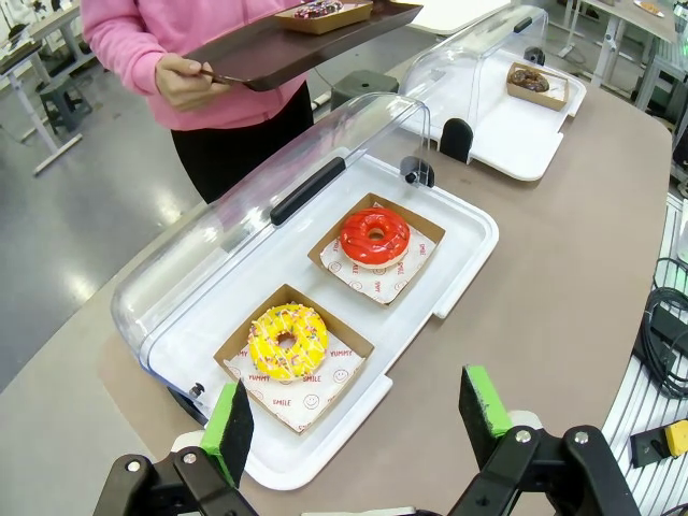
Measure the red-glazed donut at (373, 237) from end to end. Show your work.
Physical size ≈ 9.0 cm
Endpoints: (340, 237), (409, 237)
Size in pixels = 409 - 340 = 69 px
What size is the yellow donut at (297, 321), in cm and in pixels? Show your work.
Physical size ≈ 9.0 cm
Endpoints: (249, 351), (326, 332)
Size in pixels = √((326 - 249)² + (351 - 332)²) = 79 px
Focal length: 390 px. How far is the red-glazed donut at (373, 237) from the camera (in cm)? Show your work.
Distance = focal length × physical size / size in pixels = 390 × 9.0 / 69 = 50.9 cm
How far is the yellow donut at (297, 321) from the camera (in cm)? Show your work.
Distance = focal length × physical size / size in pixels = 390 × 9.0 / 79 = 44.4 cm
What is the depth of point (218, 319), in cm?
49.0
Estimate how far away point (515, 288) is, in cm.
49.3
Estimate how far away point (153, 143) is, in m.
2.159
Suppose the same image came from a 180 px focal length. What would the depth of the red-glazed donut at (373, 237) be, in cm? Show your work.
Distance = focal length × physical size / size in pixels = 180 × 9.0 / 69 = 23.5 cm
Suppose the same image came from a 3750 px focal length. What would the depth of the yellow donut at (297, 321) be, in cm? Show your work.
Distance = focal length × physical size / size in pixels = 3750 × 9.0 / 79 = 427.2 cm
